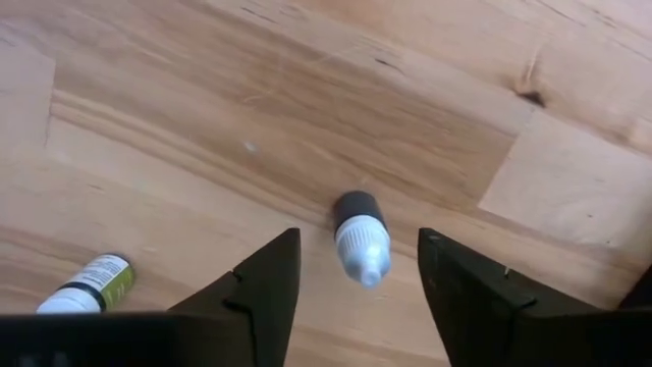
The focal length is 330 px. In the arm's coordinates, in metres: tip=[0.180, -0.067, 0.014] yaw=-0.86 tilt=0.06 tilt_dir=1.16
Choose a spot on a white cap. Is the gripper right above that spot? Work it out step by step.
White cap: at (71, 301)
Going straight down, the gripper lands at: (362, 241)
Error right in the image ≈ -0.104 m
Error up in the image ≈ -0.025 m
Image right, in the arm's axes = (cos(yaw), sin(yaw)) = (cos(-0.86), sin(-0.86)) = (0.652, -0.758)
Image up, in the arm's axes = (-sin(yaw), cos(yaw)) = (0.758, 0.652)
Move = error right × image right + error up × image up = -0.104 × (0.652, -0.758) + (-0.025) × (0.758, 0.652) = (-0.087, 0.063) m
New position = tip + move = (0.180, -0.067) + (-0.087, 0.063) = (0.093, -0.004) m
Distance to move = √((-0.087)² + 0.063²) = 0.107 m
Lined up (within 0.02 m)? 0.107 ≥ 0.02, so no
